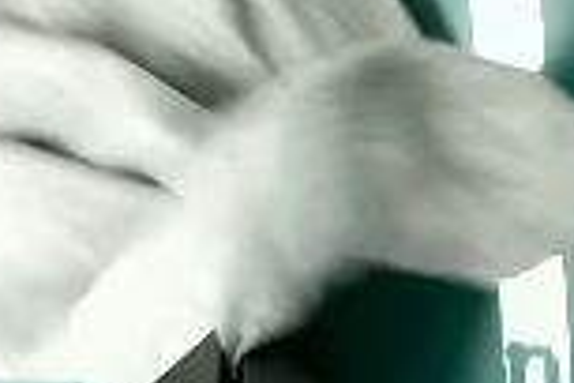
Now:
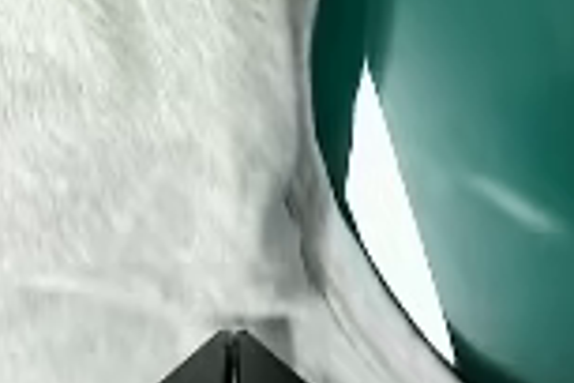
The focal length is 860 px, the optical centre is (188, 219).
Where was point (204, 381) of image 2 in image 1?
on the gripper
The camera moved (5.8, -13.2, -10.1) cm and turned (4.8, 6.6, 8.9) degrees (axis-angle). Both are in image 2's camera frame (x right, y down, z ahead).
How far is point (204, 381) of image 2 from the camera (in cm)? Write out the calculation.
Match in image 1: it moves with the camera, so can't triangulate
Depth ~ 13.8 cm
